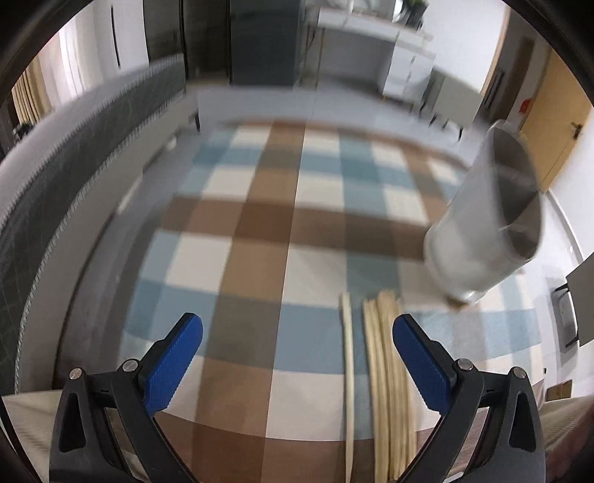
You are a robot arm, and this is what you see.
### Quick sanity check: the spot at pixel x=446, y=246 more than 3 in out from the camera? Format: JSON
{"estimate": true}

### Find a checked cloth. Give the pixel, then the depth in inches. Format: JSON
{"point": [259, 230], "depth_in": 10.0}

### What's the camera's distance to the spot at pixel x=175, y=304? In inches, please. Format: JSON
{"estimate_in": 7.9}

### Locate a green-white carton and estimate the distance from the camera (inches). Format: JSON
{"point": null, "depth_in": null}

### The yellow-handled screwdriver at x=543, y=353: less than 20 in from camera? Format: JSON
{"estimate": null}

